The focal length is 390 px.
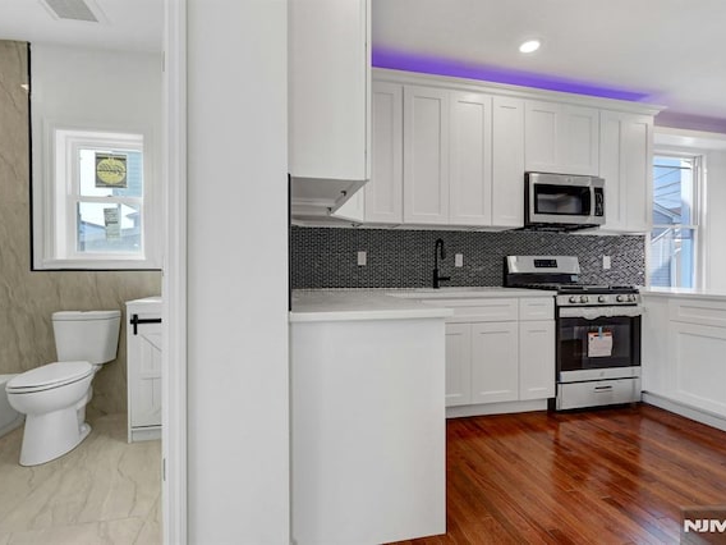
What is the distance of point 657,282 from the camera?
4.14m

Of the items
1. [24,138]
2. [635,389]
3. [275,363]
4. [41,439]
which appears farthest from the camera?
[635,389]

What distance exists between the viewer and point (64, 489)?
1839 mm

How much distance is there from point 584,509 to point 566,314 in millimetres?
1532

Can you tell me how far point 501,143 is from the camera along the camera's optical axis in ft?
10.3

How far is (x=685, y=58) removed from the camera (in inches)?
117

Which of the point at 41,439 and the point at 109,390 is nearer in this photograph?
the point at 41,439

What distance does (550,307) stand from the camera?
117 inches

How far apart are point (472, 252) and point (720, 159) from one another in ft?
10.5

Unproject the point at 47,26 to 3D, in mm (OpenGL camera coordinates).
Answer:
(-2028, 1582, -2458)

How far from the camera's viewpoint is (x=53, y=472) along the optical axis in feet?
6.52

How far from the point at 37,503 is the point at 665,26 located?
4.38m

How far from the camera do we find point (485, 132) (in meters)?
3.09

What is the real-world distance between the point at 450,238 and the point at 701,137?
273 centimetres

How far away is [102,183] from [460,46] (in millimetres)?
2826

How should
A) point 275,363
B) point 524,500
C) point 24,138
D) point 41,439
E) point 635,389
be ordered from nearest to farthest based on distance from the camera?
point 275,363 → point 524,500 → point 41,439 → point 24,138 → point 635,389

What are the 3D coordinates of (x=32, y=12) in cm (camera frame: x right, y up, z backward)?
(-201, 158, -232)

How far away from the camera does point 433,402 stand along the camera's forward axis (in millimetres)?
1521

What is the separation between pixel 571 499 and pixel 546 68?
3008mm

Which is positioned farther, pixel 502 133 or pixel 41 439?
pixel 502 133

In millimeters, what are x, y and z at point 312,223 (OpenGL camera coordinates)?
(-374, 361, -2860)

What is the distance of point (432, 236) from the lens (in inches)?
131

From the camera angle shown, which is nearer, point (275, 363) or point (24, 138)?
point (275, 363)
